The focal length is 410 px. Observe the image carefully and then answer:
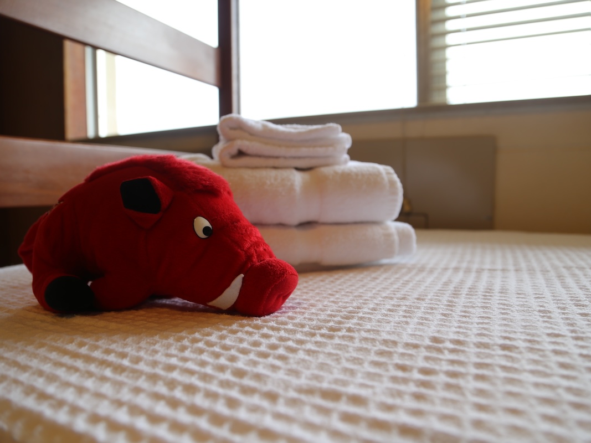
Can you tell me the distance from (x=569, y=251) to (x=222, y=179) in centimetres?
75

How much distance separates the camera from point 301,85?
5.44 ft

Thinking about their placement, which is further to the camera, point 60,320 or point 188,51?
point 188,51

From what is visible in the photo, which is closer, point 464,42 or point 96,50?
point 464,42

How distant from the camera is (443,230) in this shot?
137 centimetres

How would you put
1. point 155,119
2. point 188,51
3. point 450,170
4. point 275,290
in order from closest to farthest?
point 275,290
point 188,51
point 450,170
point 155,119

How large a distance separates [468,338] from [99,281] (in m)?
0.40

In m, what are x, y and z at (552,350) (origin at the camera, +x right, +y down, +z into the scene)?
(0.21, 0.11, 0.33)

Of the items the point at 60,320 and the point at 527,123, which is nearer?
the point at 60,320

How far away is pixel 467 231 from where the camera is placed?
132 cm

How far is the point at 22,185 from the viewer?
0.80m

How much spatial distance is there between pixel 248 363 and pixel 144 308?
233 mm

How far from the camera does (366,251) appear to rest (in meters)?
0.75

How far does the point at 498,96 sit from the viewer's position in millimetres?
1344

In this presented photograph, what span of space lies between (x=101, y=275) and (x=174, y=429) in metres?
0.33

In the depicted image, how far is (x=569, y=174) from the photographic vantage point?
48.3 inches

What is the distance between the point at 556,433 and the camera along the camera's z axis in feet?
0.71

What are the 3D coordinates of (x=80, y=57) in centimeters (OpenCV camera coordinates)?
(-108, -82, 210)

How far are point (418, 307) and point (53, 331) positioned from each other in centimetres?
38

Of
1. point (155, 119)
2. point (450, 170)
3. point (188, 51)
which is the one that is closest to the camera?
point (188, 51)

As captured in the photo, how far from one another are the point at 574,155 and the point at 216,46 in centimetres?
115

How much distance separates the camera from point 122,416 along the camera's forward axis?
0.82 ft

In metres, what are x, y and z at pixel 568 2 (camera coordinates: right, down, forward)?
(0.85, -0.68, 1.24)
